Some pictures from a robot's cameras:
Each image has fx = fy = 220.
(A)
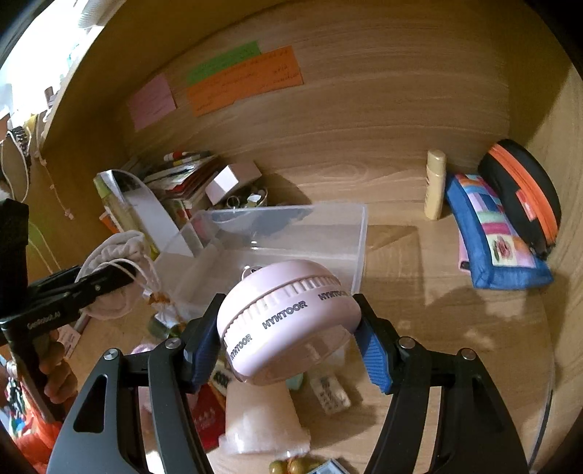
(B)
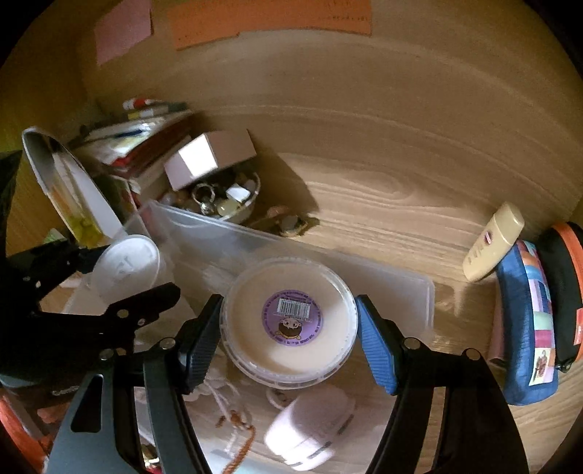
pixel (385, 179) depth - 8.3 in
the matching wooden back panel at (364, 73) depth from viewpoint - 5.6 in
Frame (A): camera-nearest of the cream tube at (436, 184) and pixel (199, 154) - The cream tube at (436, 184)
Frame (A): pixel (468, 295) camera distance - 7.3 in
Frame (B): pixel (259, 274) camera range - 4.6 in
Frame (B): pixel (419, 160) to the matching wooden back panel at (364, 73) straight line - 3.8 in
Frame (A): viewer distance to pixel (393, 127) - 10.3 in
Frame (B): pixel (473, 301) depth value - 7.2 in
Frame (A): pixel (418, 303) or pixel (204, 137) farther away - Pixel (204, 137)
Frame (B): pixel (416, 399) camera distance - 1.8 in
